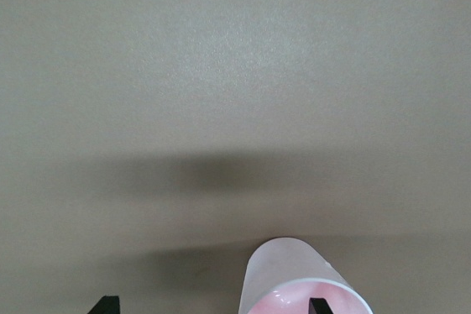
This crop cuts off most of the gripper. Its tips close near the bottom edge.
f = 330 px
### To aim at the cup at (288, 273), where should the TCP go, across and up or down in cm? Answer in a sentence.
That's 3.8 cm to the right and 1.3 cm up.

